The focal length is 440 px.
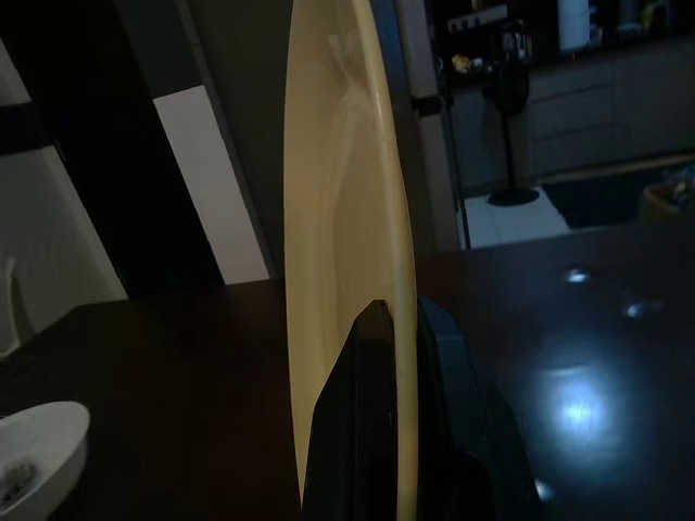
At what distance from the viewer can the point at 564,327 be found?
42.8cm

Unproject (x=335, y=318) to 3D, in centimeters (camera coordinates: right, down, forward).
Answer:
(-0.5, 2.9, 19.4)

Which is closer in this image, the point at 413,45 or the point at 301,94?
the point at 301,94

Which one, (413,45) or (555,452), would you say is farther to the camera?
(413,45)

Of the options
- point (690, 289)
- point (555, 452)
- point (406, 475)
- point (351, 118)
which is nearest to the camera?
point (406, 475)

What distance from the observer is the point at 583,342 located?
0.401m

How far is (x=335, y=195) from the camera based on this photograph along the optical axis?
0.186 metres

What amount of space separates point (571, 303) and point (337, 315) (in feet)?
1.194

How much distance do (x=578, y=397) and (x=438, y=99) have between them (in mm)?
771

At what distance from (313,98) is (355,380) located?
142mm

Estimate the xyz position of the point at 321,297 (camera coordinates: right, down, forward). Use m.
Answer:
(-0.012, 0.021, 0.206)

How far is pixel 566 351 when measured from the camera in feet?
1.301

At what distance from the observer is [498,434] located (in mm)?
65

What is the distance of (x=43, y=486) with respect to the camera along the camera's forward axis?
33.0cm

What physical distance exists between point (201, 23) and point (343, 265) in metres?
0.997

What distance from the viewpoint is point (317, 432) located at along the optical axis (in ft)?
0.223

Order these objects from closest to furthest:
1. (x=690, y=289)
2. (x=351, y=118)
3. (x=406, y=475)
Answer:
(x=406, y=475) → (x=351, y=118) → (x=690, y=289)

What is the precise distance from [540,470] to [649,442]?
0.076m

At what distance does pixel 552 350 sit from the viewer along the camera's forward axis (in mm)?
403

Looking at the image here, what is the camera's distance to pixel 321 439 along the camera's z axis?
6.6cm

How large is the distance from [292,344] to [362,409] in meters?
0.154

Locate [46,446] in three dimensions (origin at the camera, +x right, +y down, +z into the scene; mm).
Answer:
(-289, 188, 421)

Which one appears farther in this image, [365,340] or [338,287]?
[338,287]
